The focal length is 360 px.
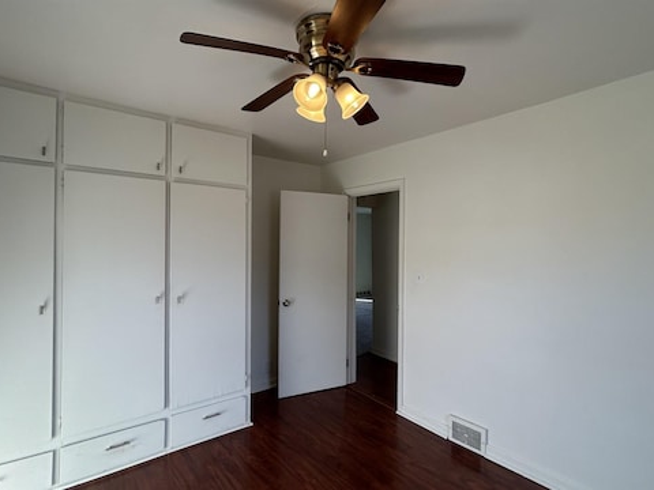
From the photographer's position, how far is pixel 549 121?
7.19 ft

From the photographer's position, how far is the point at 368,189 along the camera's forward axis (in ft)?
11.7

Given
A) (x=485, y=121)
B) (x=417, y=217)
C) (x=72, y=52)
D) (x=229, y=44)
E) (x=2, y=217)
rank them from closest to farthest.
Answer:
(x=229, y=44) → (x=72, y=52) → (x=2, y=217) → (x=485, y=121) → (x=417, y=217)

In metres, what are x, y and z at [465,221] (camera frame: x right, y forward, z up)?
(1.04, 2.67, 0.18)

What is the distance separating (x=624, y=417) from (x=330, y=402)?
2.26m

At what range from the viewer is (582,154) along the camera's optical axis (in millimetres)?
2041

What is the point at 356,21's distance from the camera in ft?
3.70

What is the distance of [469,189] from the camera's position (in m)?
2.65

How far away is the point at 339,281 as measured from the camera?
149 inches

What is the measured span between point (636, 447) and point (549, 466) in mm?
515

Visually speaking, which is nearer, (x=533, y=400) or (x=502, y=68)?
(x=502, y=68)

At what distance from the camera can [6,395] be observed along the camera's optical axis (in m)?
2.08

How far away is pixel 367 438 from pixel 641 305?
1.99 meters

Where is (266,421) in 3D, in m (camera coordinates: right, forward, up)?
(-0.50, 3.06, -1.48)

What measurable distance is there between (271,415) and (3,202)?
2411 millimetres

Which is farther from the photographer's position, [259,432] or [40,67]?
[259,432]

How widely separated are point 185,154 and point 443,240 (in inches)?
80.9

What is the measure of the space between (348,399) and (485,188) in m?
2.30

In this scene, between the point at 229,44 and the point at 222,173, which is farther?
the point at 222,173

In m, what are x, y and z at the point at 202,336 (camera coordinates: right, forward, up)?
(-0.93, 2.77, -0.69)

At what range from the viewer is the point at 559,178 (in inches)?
84.6

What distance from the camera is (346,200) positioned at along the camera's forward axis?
381 centimetres

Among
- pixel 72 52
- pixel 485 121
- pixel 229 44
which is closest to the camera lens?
pixel 229 44
